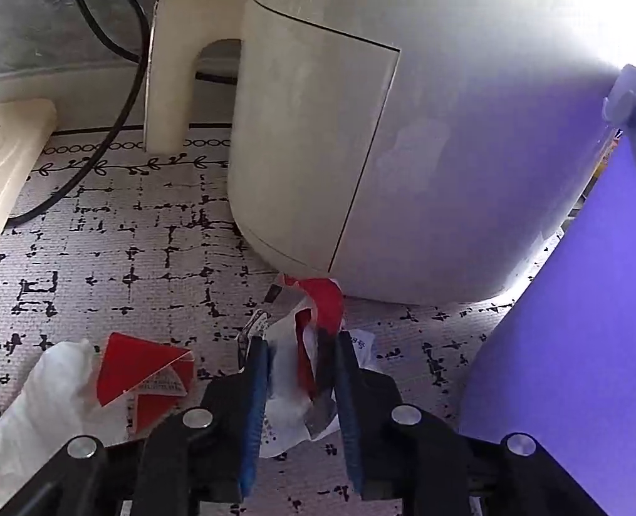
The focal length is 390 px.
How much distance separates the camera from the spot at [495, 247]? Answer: 17.6 centimetres
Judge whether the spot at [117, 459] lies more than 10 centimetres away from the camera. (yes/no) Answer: no
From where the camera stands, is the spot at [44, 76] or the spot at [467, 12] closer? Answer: the spot at [467, 12]
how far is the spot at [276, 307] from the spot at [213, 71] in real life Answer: 24.8 centimetres
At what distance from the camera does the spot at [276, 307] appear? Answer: 13.1 centimetres
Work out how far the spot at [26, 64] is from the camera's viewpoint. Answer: 23.4 centimetres
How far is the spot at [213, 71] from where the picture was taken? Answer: 29.0 centimetres
